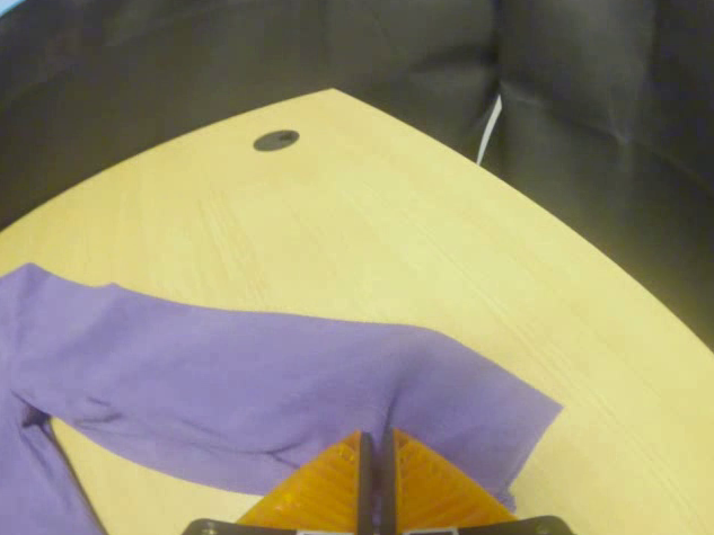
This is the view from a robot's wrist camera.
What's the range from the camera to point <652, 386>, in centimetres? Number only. 15.7
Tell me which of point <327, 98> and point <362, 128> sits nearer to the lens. point <362, 128>
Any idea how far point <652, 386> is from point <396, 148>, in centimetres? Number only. 34.8
